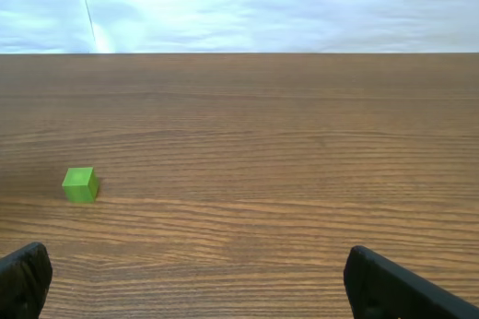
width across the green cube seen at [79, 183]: 37 mm
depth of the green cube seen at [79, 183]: 309 mm
